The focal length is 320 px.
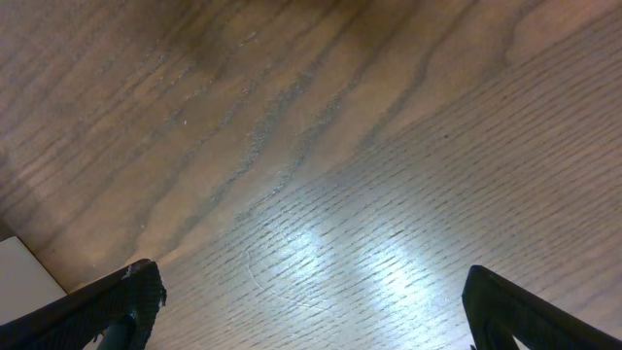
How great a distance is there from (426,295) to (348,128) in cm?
11.3

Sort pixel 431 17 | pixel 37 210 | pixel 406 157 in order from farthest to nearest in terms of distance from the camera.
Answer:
pixel 37 210
pixel 406 157
pixel 431 17

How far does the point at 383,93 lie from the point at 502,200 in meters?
0.09

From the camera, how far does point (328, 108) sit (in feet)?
0.51

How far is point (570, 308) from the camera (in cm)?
18.9

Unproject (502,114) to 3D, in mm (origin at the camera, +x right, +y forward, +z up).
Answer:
(95, 153, 29)

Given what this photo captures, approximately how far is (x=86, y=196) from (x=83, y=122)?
0.04m

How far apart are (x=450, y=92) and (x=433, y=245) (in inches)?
3.32

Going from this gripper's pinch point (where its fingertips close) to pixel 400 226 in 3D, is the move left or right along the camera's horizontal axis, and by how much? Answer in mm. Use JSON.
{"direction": "right", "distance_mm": 52}

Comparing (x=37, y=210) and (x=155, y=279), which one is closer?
(x=155, y=279)

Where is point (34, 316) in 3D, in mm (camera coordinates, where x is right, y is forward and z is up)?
(-53, 60, -28)

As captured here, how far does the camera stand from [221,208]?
177mm

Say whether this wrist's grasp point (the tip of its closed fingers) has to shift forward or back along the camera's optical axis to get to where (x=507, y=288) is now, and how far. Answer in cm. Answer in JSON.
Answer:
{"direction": "back", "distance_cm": 1.9}

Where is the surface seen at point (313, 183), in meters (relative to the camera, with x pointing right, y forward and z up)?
(0.003, 0.169, -0.005)

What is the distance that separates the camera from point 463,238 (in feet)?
0.58

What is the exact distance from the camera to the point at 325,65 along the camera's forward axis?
0.15 metres

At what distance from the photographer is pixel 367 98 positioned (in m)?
0.15

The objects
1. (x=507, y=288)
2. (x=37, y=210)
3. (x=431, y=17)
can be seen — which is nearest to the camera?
(x=507, y=288)

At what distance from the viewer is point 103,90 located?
0.518 ft

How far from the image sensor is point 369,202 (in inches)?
6.75

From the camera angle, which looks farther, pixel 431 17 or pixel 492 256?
pixel 492 256

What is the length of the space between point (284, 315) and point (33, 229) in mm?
161

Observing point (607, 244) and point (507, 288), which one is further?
point (607, 244)

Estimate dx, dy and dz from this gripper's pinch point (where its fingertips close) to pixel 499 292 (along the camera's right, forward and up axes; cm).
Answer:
(4.8, -1.7, 0.5)

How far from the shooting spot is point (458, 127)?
0.511 ft

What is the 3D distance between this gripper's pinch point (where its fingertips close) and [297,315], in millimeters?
119

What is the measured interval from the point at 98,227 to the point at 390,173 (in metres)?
0.17
